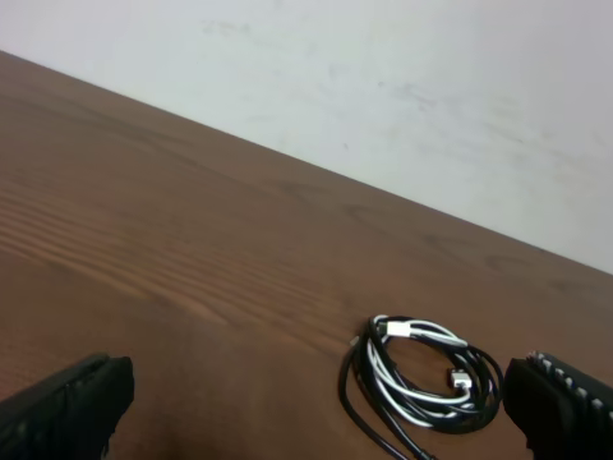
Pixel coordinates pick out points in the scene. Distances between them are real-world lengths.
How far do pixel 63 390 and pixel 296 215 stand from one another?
401 millimetres

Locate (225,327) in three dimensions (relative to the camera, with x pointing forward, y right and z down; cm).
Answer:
(30.8, -5.9, 7.2)

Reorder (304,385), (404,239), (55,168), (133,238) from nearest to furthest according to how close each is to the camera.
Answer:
(304,385) → (133,238) → (55,168) → (404,239)

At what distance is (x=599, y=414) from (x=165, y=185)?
424mm

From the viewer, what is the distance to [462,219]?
0.621 metres

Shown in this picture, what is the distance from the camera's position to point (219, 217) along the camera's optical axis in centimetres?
41.9

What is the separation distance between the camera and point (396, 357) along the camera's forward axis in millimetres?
338

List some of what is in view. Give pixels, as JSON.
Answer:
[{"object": "white cord", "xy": [397, 329]}, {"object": "black cord", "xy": [344, 395]}]

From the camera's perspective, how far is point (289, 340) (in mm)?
317

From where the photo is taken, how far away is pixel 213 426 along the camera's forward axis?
0.246 metres

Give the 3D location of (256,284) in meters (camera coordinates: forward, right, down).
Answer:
(0.356, -0.043, 0.046)

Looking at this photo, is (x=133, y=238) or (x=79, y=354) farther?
(x=133, y=238)

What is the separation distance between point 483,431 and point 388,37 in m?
0.442

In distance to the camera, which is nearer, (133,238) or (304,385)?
(304,385)

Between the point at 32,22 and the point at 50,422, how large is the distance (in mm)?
647

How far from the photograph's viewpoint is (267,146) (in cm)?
59.9

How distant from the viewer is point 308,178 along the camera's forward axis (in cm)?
56.2

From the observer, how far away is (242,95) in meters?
0.566
